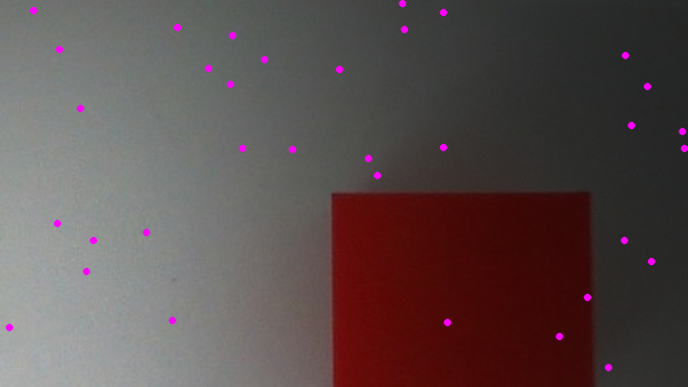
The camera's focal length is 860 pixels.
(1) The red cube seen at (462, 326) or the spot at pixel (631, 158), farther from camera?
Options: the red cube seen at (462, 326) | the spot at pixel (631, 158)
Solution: the spot at pixel (631, 158)
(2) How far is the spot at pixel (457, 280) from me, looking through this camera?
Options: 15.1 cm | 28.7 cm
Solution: 15.1 cm
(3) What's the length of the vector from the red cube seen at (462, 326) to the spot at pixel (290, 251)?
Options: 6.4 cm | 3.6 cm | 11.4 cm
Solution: 6.4 cm
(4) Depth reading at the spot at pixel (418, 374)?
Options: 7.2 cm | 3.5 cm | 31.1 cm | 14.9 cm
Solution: 14.9 cm
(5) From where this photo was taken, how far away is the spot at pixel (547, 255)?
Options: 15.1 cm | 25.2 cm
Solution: 15.1 cm
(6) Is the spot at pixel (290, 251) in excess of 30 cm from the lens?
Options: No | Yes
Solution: No
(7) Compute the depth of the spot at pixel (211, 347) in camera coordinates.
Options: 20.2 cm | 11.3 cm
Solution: 20.2 cm
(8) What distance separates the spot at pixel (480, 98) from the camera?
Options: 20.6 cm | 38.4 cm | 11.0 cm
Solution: 20.6 cm
